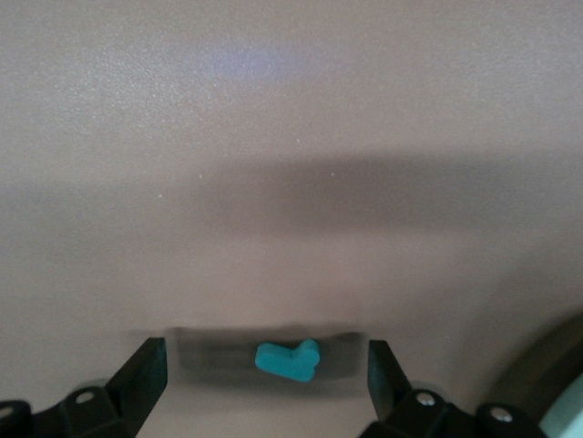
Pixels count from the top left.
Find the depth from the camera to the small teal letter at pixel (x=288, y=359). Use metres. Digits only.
0.148
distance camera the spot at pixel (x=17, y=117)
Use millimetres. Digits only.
136
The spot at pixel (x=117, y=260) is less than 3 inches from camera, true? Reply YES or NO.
NO
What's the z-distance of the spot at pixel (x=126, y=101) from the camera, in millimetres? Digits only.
134
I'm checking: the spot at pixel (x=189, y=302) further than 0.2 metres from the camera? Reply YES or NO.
NO
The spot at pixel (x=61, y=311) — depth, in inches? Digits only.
6.0
